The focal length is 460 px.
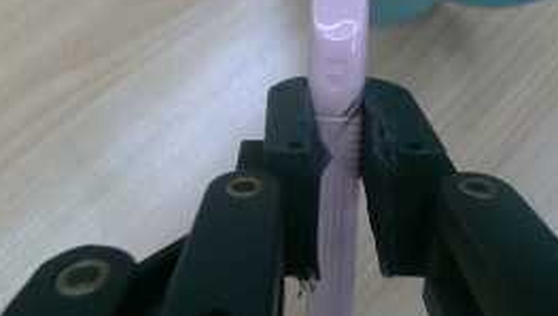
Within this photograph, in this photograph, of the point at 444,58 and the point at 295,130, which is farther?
the point at 444,58

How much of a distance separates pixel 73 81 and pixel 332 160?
0.545ft

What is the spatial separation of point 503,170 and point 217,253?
0.191 m

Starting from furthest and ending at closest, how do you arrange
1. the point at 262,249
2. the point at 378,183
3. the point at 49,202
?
the point at 49,202, the point at 378,183, the point at 262,249

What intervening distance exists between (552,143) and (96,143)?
0.217 m

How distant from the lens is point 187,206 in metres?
0.213

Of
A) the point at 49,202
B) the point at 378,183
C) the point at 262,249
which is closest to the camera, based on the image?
the point at 262,249

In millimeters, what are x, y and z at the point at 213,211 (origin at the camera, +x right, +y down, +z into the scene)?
(-10, 8, 71)

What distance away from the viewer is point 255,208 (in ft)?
0.234

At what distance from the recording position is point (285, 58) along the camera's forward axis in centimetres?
21.9

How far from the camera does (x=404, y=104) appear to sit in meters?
0.090

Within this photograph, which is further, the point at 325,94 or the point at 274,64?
the point at 274,64

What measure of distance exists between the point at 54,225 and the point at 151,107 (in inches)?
2.65

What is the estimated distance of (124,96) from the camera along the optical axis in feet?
0.713

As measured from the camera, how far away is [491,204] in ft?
0.229

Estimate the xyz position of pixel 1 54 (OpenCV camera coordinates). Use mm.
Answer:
(-130, -49, 219)

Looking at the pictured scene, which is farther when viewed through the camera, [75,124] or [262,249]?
[75,124]

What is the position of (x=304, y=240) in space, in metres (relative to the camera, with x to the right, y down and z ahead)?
(0.005, 0.014, 0.082)

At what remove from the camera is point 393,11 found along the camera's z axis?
0.201 meters

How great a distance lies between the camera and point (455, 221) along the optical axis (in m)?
0.069

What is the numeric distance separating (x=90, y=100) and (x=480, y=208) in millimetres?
192

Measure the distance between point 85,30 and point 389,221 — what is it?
0.631ft

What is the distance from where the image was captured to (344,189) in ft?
0.322
